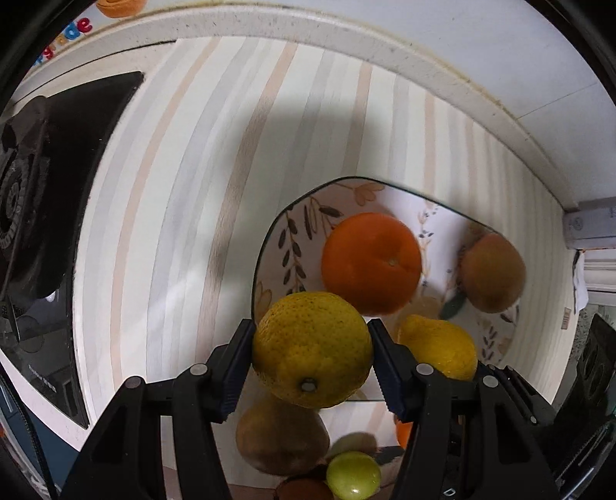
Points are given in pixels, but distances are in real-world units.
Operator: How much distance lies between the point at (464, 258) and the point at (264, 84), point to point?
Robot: Estimated: 0.233 metres.
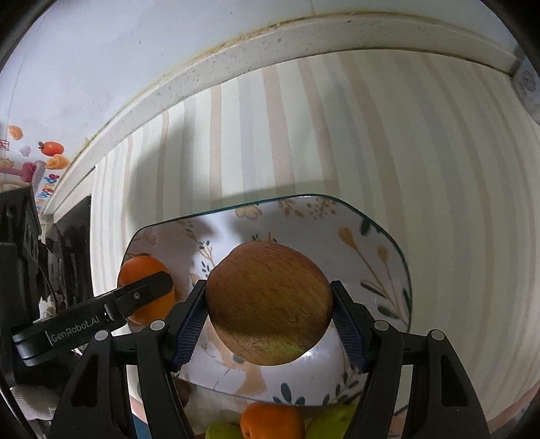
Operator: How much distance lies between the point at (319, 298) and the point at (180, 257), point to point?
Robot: Estimated: 0.142 metres.
